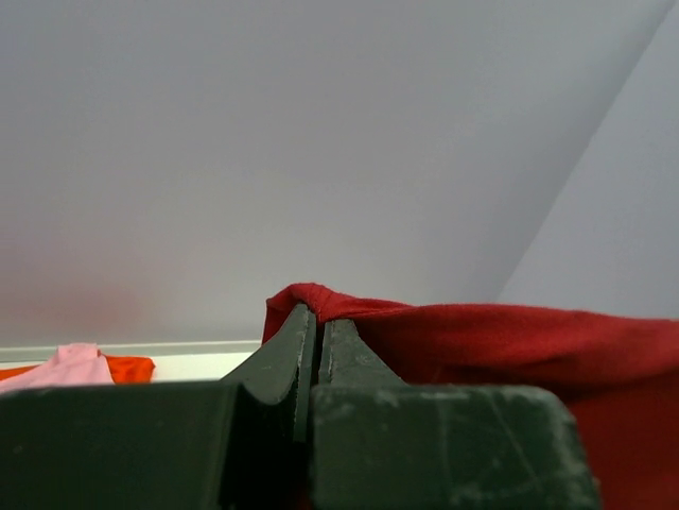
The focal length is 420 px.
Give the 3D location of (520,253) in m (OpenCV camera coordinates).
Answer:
(0.452, -0.019, 1.052)

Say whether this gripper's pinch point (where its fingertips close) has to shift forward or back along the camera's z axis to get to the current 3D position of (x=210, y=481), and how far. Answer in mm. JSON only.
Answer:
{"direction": "back", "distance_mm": 116}

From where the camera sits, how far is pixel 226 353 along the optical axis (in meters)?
0.849

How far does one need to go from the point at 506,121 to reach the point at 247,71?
0.495 m

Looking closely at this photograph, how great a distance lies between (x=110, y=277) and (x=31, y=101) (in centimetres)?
29.6

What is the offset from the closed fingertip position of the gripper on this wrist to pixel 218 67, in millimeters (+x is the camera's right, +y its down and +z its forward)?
(-167, -285, 424)

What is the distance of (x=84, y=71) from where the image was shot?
1.721ft

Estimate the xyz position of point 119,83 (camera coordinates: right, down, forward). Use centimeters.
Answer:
(-29.6, -23.5, 54.4)

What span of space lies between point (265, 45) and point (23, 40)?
287mm

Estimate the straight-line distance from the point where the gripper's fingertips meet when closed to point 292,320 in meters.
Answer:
0.032

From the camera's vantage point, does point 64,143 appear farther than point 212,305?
No

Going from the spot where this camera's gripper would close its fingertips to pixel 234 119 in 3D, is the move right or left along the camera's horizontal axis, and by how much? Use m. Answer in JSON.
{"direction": "left", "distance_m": 0.156}

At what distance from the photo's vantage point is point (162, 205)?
664 millimetres

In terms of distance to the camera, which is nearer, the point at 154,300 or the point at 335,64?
the point at 335,64

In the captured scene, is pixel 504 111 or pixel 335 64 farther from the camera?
pixel 504 111

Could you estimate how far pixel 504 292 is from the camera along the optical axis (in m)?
1.109

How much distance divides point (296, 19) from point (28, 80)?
35.0 centimetres

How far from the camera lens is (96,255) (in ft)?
2.215

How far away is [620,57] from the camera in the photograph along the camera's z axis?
79.5 cm

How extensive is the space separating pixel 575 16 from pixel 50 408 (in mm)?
913

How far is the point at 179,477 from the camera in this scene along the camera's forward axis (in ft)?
0.099

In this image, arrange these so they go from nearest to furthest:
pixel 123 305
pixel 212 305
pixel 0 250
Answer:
pixel 0 250, pixel 123 305, pixel 212 305

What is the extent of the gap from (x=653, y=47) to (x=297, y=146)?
731 mm

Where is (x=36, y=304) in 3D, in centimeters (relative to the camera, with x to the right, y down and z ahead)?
(-51.4, 7.3, 68.9)

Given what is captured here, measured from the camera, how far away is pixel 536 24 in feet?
2.283

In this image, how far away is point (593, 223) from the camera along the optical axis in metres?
0.899

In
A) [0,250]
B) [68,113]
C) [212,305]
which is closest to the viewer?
[68,113]
